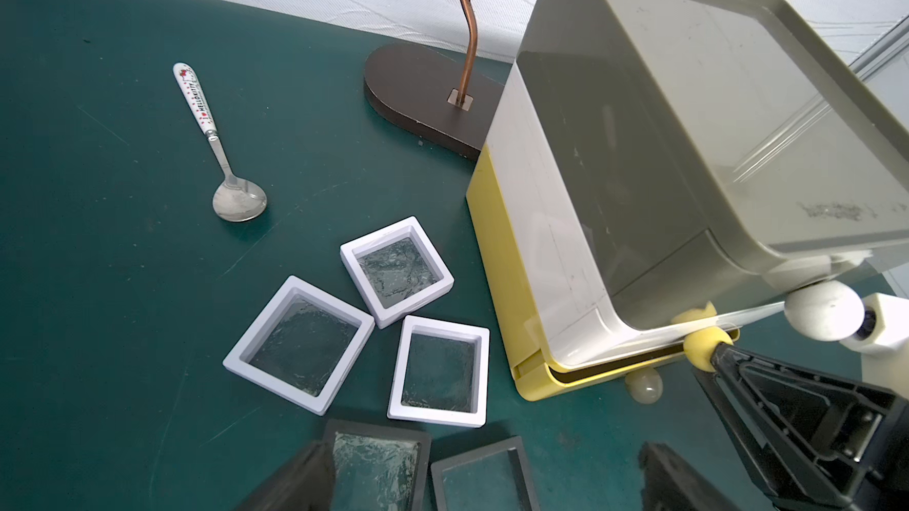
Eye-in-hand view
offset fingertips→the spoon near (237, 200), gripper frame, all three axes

0.195 m left, 0.012 m up, 0.201 m forward

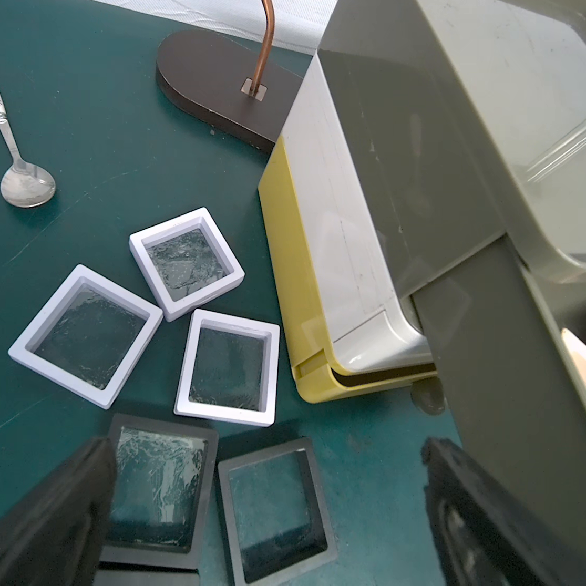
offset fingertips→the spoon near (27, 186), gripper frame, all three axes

0.185 m left, 0.014 m up, 0.203 m forward

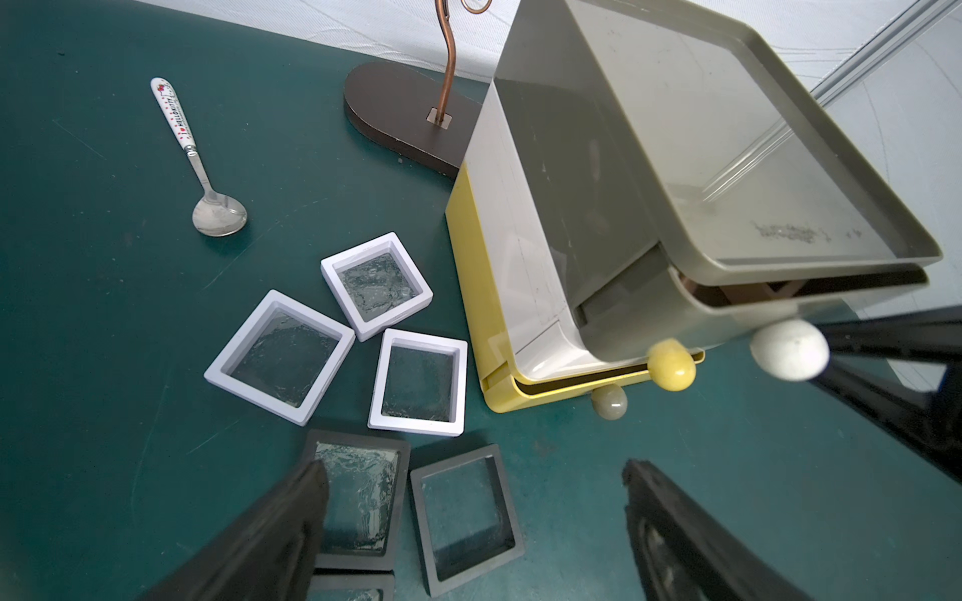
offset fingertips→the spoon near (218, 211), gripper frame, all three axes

0.204 m left, 0.021 m up, 0.202 m forward

